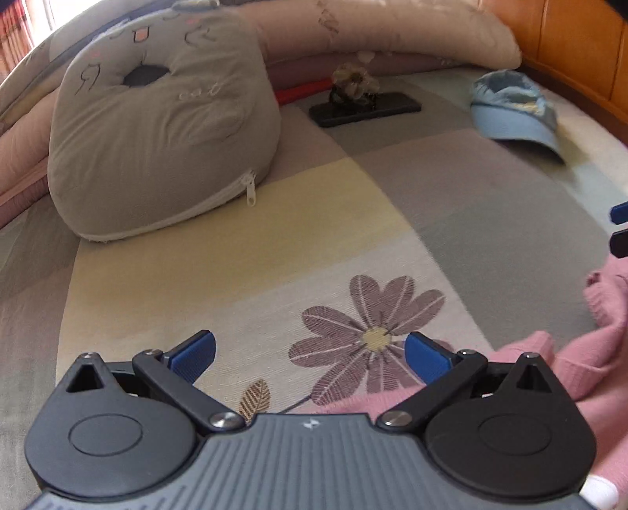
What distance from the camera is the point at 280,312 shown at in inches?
8.57

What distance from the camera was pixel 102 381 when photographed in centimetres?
6.5

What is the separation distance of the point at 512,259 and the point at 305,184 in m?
0.22

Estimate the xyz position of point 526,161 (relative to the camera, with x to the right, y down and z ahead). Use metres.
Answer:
(0.316, -0.151, 0.325)

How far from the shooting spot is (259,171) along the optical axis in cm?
32.5

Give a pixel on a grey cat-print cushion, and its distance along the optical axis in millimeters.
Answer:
(157, 137), 272 millimeters

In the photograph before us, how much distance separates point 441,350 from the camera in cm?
10.6

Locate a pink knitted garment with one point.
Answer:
(565, 361)

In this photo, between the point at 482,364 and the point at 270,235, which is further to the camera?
the point at 270,235

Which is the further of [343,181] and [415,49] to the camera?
[415,49]

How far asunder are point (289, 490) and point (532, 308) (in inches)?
9.52

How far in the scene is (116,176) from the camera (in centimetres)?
26.8

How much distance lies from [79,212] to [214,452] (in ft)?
1.19

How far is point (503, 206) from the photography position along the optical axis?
0.27 metres

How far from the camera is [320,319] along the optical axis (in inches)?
8.32

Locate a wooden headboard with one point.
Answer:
[581,47]

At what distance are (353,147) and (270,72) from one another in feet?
0.90

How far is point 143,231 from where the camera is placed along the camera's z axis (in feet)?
0.93

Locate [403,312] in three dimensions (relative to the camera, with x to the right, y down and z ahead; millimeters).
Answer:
(68, 36, 207)

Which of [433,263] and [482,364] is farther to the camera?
[433,263]
